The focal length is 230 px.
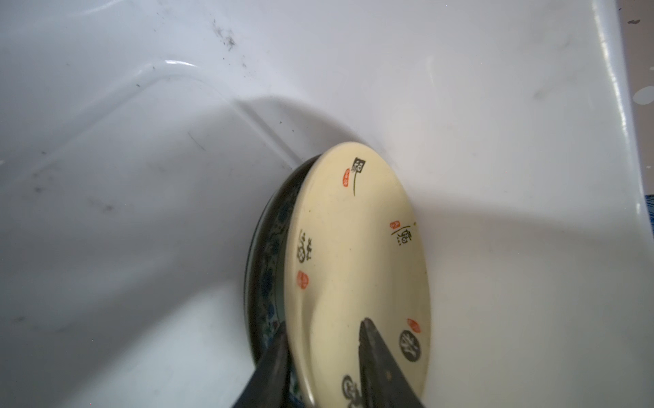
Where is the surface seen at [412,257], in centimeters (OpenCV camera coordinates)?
(7.1, 4.4, 18.7)

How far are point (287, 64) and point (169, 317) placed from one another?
5.62 inches

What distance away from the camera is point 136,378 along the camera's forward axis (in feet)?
0.30

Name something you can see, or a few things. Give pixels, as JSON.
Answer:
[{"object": "teal floral plate", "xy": [264, 275]}]

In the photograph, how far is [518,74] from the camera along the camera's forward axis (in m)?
0.10

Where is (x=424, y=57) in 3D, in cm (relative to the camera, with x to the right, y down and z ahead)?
(4.9, -6.5, 11.3)

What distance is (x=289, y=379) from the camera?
79 mm

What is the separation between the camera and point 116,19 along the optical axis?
0.327 ft

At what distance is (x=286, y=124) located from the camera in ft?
0.51

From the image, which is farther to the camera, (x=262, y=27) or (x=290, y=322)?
(x=262, y=27)

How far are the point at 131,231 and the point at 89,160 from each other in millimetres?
31

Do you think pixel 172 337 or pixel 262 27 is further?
pixel 262 27

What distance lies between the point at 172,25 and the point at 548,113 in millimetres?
190

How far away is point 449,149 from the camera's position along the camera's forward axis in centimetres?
14.6

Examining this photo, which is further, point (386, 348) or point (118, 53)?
point (118, 53)

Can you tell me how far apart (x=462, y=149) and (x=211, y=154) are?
147mm

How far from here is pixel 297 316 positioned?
0.258 feet

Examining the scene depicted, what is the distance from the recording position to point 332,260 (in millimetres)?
122
